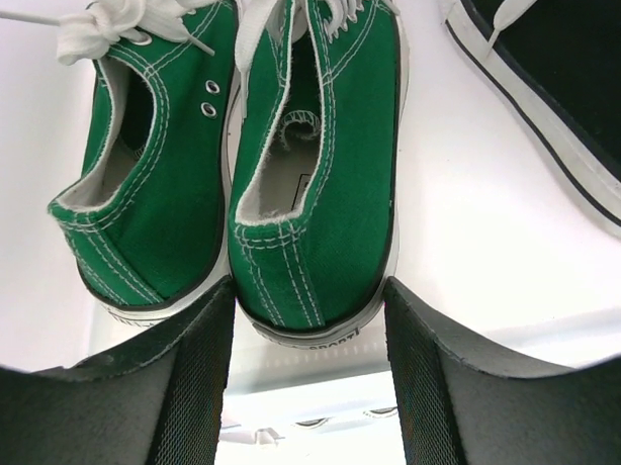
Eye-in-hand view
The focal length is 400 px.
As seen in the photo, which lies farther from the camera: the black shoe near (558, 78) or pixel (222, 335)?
The black shoe near (558, 78)
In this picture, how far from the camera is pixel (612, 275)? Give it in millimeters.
Approx. 154 millimetres
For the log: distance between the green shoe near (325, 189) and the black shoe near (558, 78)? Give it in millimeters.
Approx. 129 millimetres
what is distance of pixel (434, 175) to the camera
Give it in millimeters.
Approx. 190 millimetres
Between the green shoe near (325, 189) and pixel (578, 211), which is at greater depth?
Pixel (578, 211)
